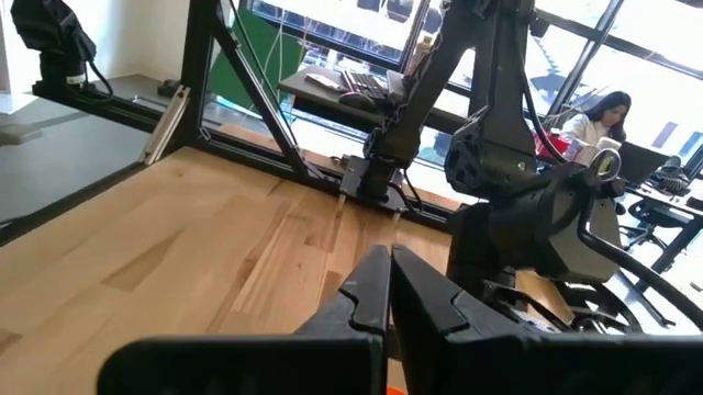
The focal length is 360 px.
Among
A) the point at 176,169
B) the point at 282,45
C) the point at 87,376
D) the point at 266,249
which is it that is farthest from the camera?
the point at 282,45

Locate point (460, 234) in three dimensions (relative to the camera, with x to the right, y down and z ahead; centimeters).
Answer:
(8.7, 3.0, 29.8)

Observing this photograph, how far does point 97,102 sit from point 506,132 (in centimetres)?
72.2

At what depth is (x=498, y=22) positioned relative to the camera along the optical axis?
13.50 inches

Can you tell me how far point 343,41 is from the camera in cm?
327.9

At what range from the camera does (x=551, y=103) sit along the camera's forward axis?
3397 millimetres

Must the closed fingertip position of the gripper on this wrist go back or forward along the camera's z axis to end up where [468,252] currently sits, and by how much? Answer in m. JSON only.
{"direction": "forward", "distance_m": 0.177}

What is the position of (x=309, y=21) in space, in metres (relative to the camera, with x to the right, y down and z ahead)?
(-0.443, -1.614, 3.219)

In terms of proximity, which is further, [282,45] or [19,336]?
[282,45]

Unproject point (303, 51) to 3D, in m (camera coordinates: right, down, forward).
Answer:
(-0.493, -1.343, 3.223)

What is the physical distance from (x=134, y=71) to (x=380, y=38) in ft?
7.758

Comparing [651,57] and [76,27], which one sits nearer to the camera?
[76,27]

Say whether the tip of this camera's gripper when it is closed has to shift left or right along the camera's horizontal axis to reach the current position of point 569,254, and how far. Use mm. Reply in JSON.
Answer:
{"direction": "right", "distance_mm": 123}

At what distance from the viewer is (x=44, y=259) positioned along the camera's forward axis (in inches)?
13.69

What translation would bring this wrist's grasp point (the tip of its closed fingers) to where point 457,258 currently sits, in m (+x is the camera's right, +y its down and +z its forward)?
(0.072, 0.031, 0.183)

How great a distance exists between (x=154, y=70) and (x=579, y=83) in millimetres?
4035

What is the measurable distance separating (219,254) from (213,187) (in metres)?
0.168

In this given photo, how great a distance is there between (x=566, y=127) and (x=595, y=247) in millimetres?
3127

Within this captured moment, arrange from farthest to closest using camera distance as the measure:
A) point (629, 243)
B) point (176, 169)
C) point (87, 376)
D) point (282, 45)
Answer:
point (629, 243) → point (282, 45) → point (176, 169) → point (87, 376)

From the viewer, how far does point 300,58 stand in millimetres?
3180

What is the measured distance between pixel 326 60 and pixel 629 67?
278.8cm

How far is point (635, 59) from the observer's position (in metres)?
3.182

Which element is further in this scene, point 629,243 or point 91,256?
point 629,243

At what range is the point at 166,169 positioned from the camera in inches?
22.37

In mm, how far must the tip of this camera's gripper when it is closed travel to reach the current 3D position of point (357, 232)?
485

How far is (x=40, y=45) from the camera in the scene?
0.603m

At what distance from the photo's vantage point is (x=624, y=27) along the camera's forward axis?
3.097 m
